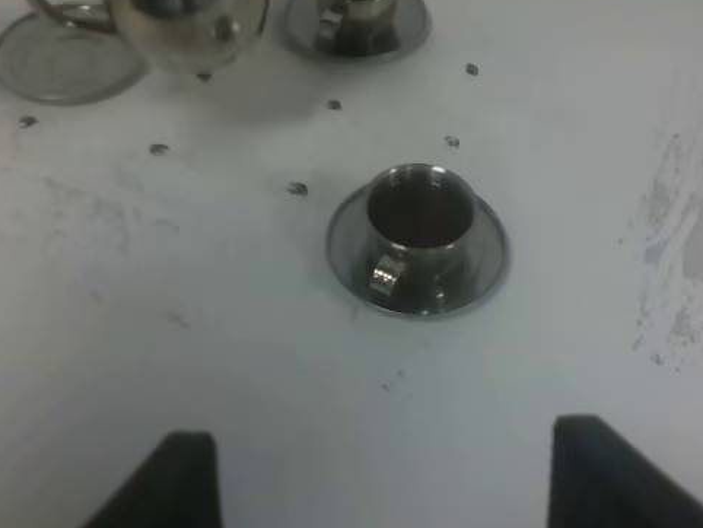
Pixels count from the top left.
Point (381, 143) from point (150, 388), distance (millimeters)?
About 203mm
I want to know how far point (381, 143) is from the camera. Use millimeters.
About 521mm
Point (292, 150) is how far from the camera (millimeters)?
About 516mm
For my depth test, please say which of point (130, 146) and point (150, 388) is the farther object.
Point (130, 146)
camera distance: point (506, 231) less than point (171, 457)? Answer yes or no.
No
